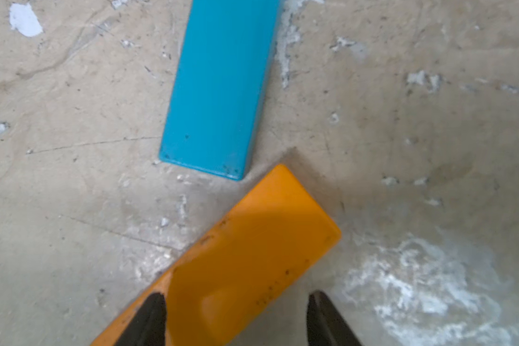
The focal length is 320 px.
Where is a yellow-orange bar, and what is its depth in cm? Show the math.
Location: (275, 233)
Opposite edges: (183, 255), (247, 325)
Span in pixels = sqrt((247 - 183)^2 + (325 - 255)^2) = 95 px
True span: about 3.0 cm
Distance from the camera = focal length * true span / span in pixels = 320 * 3.0 / 95 = 10.1 cm
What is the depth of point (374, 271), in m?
0.108
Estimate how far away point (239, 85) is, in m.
0.102
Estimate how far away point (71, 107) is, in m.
0.126
